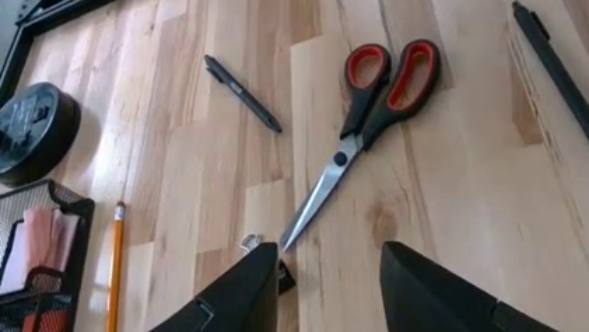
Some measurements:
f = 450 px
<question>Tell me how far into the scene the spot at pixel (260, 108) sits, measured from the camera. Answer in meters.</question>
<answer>0.405 m</answer>
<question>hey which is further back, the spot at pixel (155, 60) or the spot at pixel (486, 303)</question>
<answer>The spot at pixel (155, 60)</answer>
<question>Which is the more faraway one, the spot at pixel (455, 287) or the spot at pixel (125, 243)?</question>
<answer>The spot at pixel (125, 243)</answer>
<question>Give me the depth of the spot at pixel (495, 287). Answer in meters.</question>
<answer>0.266 m</answer>
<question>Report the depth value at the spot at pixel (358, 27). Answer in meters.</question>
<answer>0.415 m</answer>
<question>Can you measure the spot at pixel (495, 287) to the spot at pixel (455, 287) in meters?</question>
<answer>0.214 m</answer>
